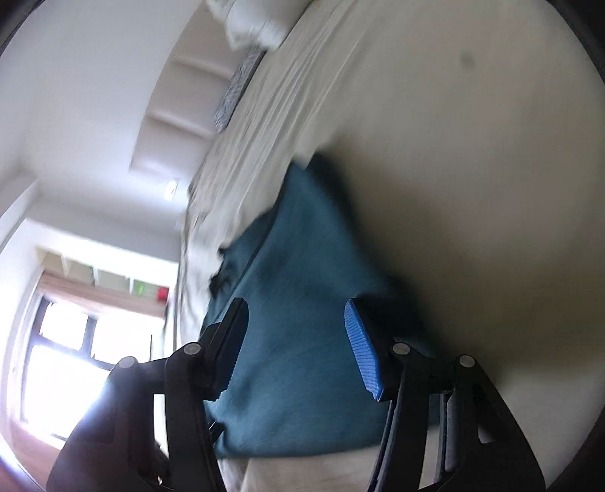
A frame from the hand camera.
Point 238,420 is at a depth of 0.23 meters.
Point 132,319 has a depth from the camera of 2.38 meters.
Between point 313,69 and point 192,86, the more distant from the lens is point 192,86.
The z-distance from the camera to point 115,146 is 1.53 meters.
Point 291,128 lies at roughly 0.33 meters from the camera.
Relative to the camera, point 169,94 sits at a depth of 1.21 meters.
